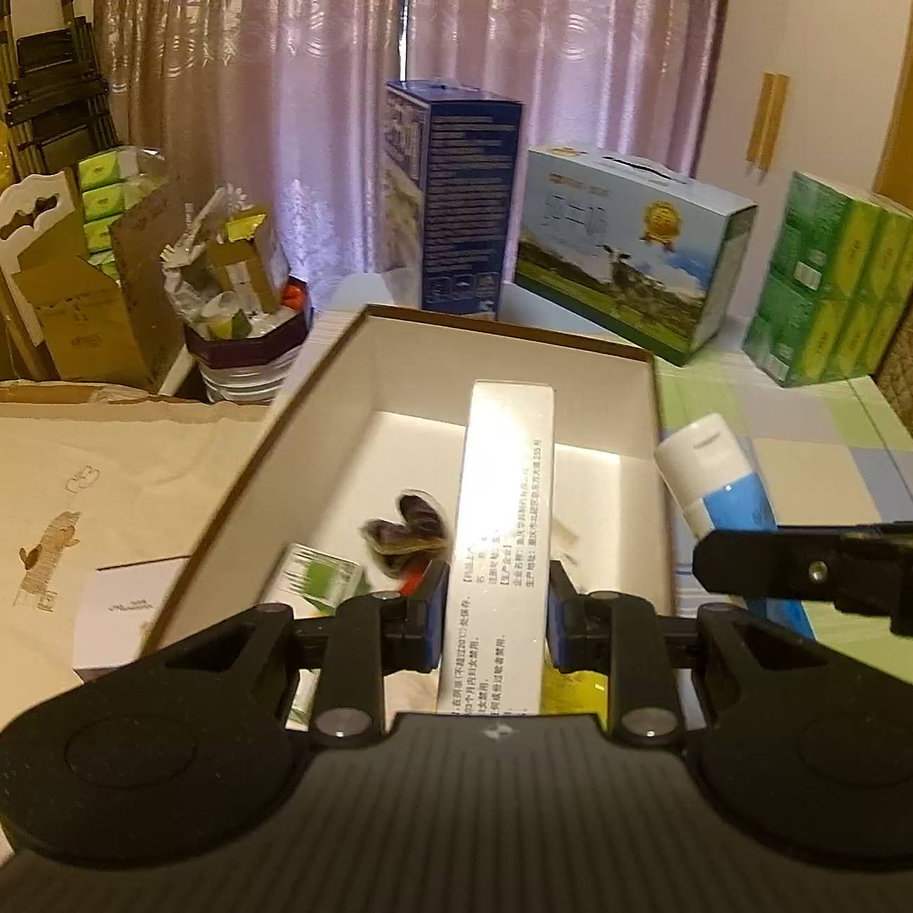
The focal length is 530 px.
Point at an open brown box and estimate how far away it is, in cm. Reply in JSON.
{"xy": [440, 392], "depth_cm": 47.3}
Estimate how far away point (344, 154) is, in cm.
131.8
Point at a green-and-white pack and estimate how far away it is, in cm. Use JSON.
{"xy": [319, 579], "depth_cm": 32.6}
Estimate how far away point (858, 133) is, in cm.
57.8
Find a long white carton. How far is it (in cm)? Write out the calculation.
Location: (503, 520)
Opposite edges: (454, 545), (548, 552)
Apparent span = sqrt((548 - 454)^2 + (552 - 545)^2) = 94 px
Real span: about 2.5 cm
Depth = focal length * real span / apparent span = 530 * 2.5 / 94 = 14.1 cm
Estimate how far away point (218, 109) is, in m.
1.158
